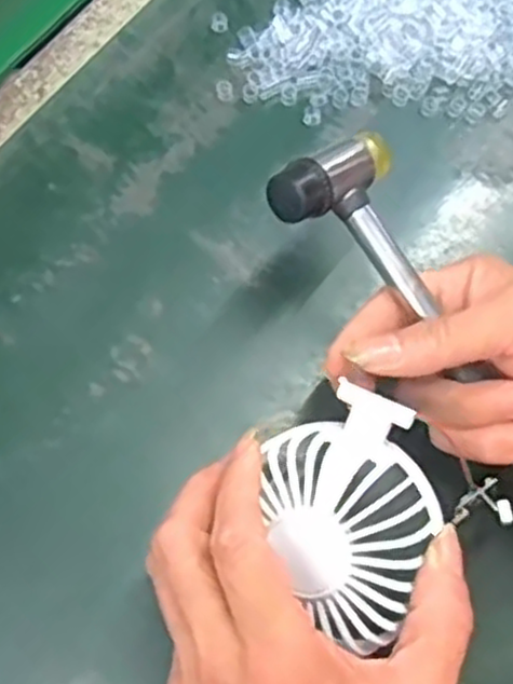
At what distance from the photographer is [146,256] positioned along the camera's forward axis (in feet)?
1.30

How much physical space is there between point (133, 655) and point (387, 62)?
32.3 cm

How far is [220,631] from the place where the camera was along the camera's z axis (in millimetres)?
268

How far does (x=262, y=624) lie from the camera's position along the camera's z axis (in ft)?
0.85

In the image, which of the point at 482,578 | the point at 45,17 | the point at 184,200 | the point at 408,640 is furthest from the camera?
the point at 45,17

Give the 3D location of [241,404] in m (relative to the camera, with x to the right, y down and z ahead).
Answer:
(-0.008, 0.030, 0.381)

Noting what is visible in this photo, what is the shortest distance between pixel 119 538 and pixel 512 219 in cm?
25.2

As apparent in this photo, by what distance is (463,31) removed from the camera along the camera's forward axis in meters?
0.42

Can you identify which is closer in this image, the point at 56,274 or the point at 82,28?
the point at 56,274

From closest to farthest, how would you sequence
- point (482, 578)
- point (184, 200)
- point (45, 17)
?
point (482, 578)
point (184, 200)
point (45, 17)

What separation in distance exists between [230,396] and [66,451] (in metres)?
0.08

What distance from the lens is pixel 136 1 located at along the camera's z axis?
1.460ft

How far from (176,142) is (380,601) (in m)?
0.25

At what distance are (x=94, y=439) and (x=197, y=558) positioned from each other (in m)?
0.11

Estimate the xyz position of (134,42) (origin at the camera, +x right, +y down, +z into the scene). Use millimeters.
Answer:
(-68, -167, 429)

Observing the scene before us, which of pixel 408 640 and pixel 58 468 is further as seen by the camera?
pixel 58 468

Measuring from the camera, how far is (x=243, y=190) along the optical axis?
1.342ft

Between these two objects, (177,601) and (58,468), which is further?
(58,468)

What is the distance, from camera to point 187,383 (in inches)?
14.99

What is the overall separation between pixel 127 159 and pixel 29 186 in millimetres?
53

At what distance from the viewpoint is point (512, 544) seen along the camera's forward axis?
1.201 feet

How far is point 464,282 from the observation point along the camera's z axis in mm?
329

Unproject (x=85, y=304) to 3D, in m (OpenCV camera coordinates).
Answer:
(-0.086, -0.019, 0.388)
